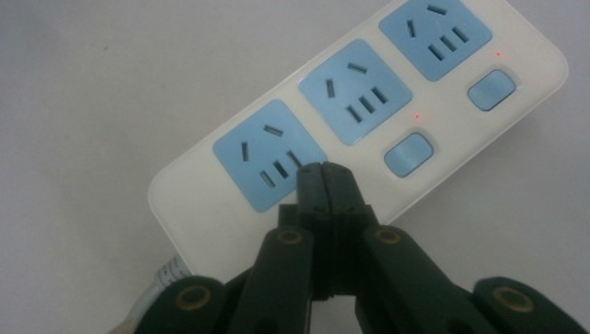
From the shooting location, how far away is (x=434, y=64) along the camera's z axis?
119 millimetres

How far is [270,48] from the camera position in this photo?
159 mm

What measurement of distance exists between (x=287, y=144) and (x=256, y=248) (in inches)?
1.60

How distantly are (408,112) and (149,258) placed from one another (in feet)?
0.43

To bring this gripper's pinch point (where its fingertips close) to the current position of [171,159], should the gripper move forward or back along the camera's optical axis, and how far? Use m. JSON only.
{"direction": "forward", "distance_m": 0.038}

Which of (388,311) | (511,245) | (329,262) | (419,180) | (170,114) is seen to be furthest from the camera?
(170,114)

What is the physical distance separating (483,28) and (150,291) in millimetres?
167

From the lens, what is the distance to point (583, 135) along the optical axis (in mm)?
139

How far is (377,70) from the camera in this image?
4.73 inches

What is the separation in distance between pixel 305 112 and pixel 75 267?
0.13 meters

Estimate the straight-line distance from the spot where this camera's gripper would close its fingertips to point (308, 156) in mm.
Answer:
11

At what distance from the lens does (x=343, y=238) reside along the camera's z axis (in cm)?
7.7

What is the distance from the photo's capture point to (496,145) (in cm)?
14.1

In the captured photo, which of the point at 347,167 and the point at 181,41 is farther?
the point at 181,41

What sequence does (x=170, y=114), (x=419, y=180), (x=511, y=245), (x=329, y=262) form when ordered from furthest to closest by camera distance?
(x=170, y=114) → (x=511, y=245) → (x=419, y=180) → (x=329, y=262)

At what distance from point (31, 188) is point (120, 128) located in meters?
0.05

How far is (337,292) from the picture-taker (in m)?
0.08

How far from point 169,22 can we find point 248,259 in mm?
136

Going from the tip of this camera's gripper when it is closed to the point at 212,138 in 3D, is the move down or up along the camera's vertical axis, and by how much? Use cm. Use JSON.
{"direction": "up", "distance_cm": 1.8}

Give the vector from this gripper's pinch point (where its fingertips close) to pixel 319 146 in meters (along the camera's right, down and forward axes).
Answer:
(0.001, -0.014, 0.003)

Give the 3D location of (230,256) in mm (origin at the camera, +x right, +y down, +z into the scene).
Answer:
(-23, 33, 111)

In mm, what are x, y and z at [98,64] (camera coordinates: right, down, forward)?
(-107, -56, 163)

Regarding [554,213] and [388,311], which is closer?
[388,311]

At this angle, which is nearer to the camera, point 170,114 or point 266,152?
point 266,152

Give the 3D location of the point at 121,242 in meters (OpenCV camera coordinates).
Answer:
(-0.083, 0.036, 0.144)

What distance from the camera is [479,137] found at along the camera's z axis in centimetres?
11.4

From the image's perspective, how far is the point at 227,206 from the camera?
0.11 m
